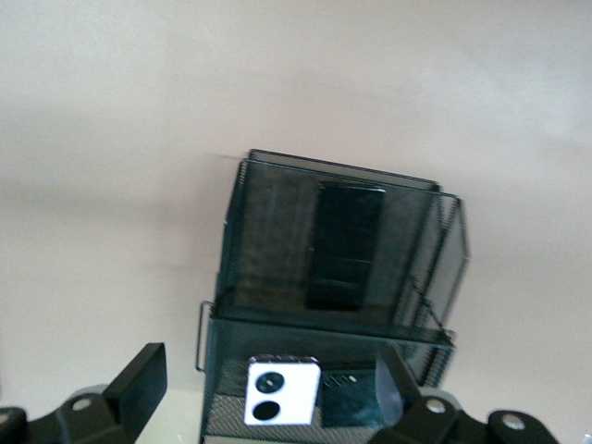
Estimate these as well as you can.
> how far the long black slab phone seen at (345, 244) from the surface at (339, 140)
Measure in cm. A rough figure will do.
14
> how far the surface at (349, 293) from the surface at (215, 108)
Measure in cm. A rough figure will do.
30
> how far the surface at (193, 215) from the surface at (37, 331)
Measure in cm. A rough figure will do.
30
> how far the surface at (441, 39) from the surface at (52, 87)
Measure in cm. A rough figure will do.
44
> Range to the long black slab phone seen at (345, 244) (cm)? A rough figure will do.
48
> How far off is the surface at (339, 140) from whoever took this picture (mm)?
435
